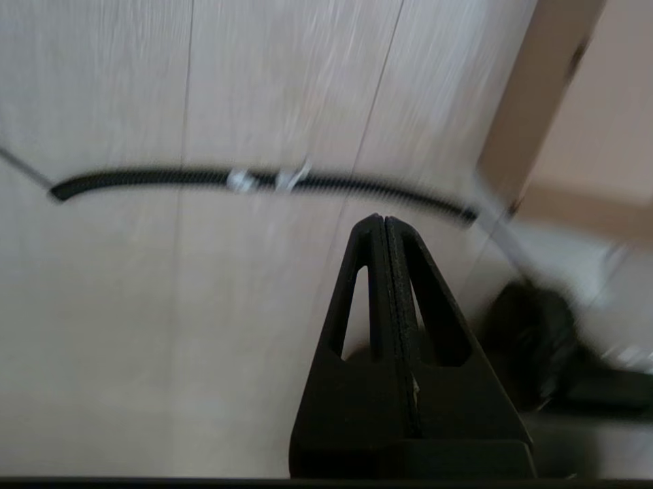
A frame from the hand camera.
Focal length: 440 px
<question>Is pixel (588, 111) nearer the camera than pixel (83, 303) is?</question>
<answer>Yes.</answer>
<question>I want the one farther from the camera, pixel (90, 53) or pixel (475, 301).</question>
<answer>Of pixel (90, 53) and pixel (475, 301), the more distant from the viewpoint is pixel (475, 301).</answer>
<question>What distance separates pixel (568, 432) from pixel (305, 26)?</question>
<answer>Pixel (568, 432) and pixel (305, 26) are 48.2 centimetres apart.</answer>
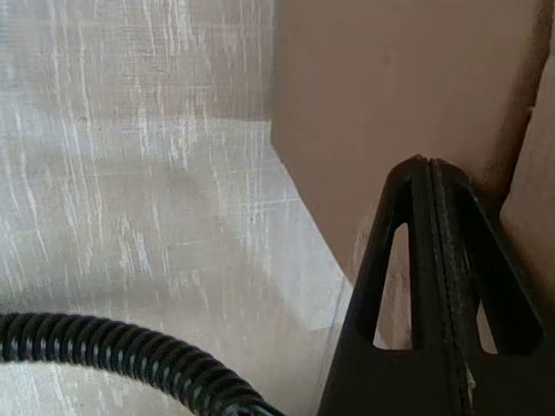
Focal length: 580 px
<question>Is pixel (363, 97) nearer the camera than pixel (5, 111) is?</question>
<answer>Yes.</answer>
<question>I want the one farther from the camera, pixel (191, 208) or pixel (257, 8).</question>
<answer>Of pixel (191, 208) and pixel (257, 8), the more distant from the viewpoint is pixel (191, 208).</answer>
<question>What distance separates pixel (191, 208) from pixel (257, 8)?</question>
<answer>Pixel (191, 208) and pixel (257, 8) are 10.3 centimetres apart.</answer>
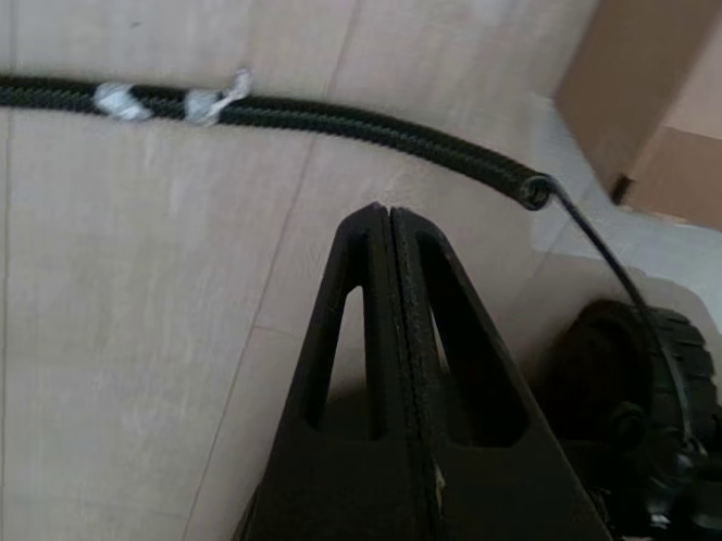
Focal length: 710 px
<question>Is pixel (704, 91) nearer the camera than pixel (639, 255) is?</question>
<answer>Yes.</answer>
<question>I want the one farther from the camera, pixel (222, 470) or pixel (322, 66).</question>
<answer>Of pixel (222, 470) and pixel (322, 66), the more distant from the viewpoint is pixel (222, 470).</answer>
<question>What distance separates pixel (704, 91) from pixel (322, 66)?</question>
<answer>Pixel (704, 91) and pixel (322, 66) are 25.1 centimetres apart.</answer>
